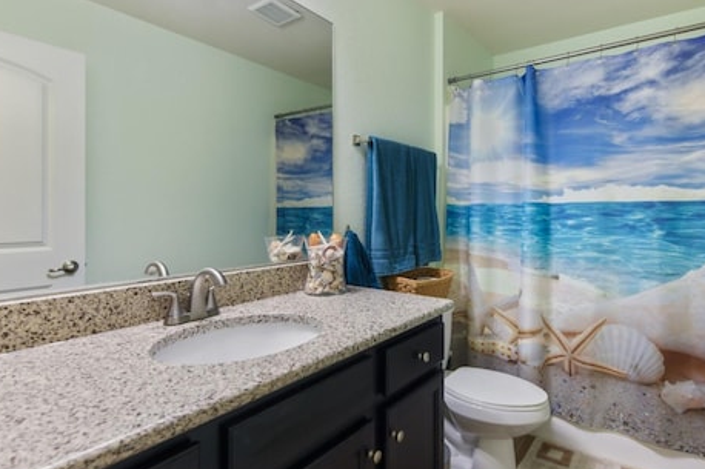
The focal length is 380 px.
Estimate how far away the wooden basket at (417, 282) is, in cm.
171.4
